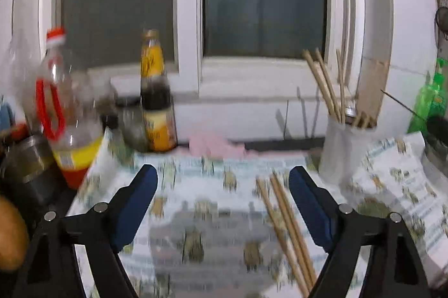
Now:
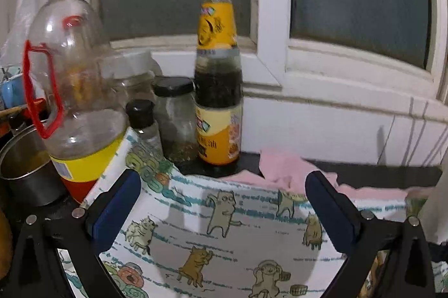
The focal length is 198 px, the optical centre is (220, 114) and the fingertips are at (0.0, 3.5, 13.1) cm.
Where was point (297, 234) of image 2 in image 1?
[218, 182]
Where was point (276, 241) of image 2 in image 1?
[205, 187]
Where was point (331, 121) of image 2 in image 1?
[237, 111]
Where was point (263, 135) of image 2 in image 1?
[191, 126]
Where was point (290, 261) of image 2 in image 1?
[216, 196]
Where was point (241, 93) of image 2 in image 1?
[170, 100]
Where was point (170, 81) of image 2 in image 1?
[125, 99]
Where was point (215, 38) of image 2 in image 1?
[151, 70]
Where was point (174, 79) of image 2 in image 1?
[127, 98]
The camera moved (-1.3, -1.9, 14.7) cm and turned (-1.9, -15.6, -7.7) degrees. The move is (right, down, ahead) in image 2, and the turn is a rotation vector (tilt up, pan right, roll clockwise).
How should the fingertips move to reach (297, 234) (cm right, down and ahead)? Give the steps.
In image 1: (218, 182)
Lens distortion: too large to triangulate
Estimated depth ≈ 17.1 cm
Right of the camera ≈ 8.2 cm
Down from the camera ≈ 12.8 cm
Offset = (right, down, depth) − fingertips = (8.2, 12.8, 17.1) − (0.0, 3.5, 13.1) = (8.2, 9.3, 4.0) cm
Between the fingers? no
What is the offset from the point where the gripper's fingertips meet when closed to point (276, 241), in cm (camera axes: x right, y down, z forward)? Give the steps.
In image 1: (205, 187)
Lens distortion: too large to triangulate
Estimated depth ≈ 16.7 cm
Right of the camera ≈ 5.7 cm
Down from the camera ≈ 13.1 cm
Offset = (right, down, depth) − fingertips = (5.7, 13.1, 16.7) − (0.0, 3.5, 13.1) = (5.7, 9.6, 3.6) cm
Between the fingers? no
